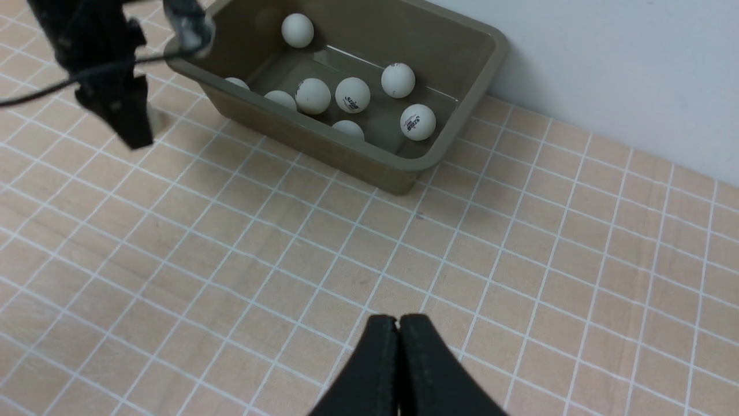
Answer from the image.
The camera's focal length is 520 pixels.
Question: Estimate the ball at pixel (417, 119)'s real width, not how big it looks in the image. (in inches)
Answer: 1.5 inches

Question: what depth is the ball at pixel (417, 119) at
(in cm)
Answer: 56.5 centimeters

